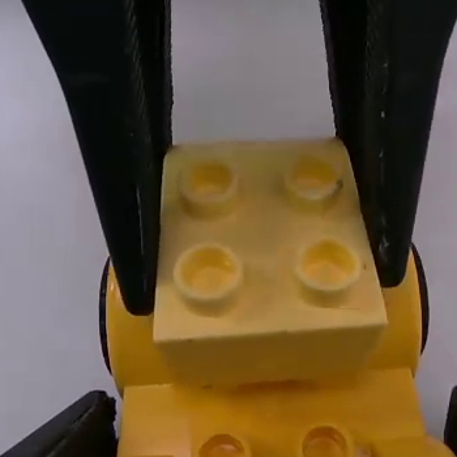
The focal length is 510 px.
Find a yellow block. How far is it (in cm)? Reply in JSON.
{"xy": [269, 290], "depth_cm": 7.5}
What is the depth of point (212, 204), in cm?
8.1
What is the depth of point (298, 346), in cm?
7.5
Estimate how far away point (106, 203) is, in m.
0.07
